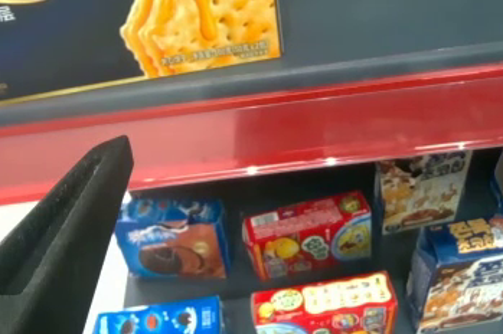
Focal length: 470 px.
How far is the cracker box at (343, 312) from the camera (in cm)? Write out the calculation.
Actual span ≈ 14.0 cm
Opposite edges: (255, 327), (395, 304)
Apparent span = √((395 − 255)² + (327 − 304)²) = 142 px
Depth = focal length × actual span ÷ apparent span = 470 × 14.0 ÷ 142 = 46.3 cm
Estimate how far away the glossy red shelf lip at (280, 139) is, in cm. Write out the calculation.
Actual span ≈ 4.0 cm
Opposite edges: (274, 92), (284, 170)
Apparent span = √((284 − 274)² + (170 − 92)²) = 79 px
Depth = focal length × actual span ÷ apparent span = 470 × 4.0 ÷ 79 = 23.8 cm
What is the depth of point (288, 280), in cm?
57.5
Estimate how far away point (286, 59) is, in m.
0.23
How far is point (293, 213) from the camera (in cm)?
53.6
